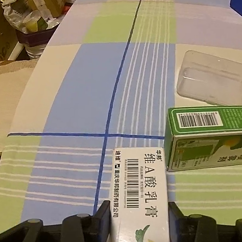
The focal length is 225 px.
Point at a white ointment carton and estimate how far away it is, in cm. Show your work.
Pixel: (141, 199)
Opposite edges: (110, 207), (168, 207)
Apparent span = 168 − 110 = 58 px
Physical span ≈ 3.7 cm
Distance = focal length × physical span ÷ apparent span = 225 × 3.7 ÷ 58 = 14.4 cm
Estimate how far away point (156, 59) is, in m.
0.293
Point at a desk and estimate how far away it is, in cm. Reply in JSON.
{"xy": [73, 87], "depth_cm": 27.0}
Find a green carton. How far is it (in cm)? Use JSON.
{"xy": [224, 138], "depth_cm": 17.6}
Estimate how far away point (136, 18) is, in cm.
35.6
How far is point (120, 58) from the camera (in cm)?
29.6
